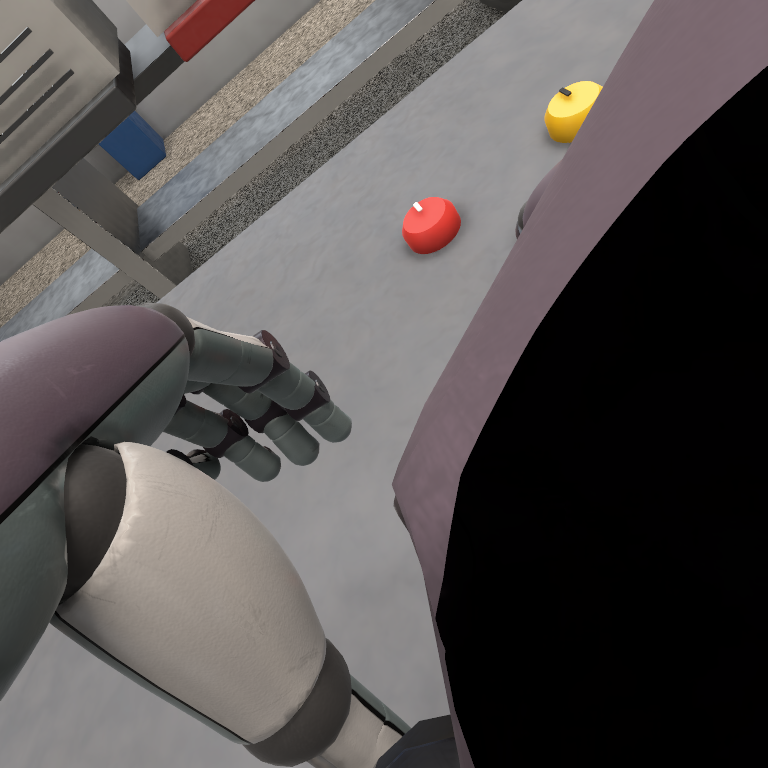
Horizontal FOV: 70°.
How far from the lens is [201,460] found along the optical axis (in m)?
0.21

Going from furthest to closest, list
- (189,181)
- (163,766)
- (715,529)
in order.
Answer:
1. (189,181)
2. (163,766)
3. (715,529)

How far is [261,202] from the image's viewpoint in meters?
2.63

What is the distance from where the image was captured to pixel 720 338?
59 millimetres

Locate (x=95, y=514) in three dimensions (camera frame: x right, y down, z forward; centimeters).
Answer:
(-3.9, 1.8, 7.3)

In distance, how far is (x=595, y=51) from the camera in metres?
0.66

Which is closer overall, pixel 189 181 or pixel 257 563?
pixel 257 563

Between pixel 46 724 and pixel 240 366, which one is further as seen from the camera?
pixel 46 724

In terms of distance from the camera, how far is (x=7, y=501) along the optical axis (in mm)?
63

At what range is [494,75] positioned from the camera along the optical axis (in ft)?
2.44

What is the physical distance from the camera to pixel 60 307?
2.41m

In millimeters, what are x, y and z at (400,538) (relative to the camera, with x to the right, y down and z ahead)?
(14, 134, 474)

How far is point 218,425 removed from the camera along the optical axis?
0.20 meters

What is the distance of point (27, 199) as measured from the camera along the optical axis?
5.441ft

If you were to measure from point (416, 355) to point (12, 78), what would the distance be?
163.3 cm

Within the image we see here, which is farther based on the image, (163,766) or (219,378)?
(163,766)

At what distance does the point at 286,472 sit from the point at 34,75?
159.5 cm

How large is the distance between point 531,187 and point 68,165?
1.57 m

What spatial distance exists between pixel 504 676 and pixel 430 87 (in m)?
0.90

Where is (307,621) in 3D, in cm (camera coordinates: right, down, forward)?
(-1.3, 4.1, 9.5)

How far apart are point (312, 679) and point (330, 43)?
2.68m

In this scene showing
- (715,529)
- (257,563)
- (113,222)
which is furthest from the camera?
(113,222)
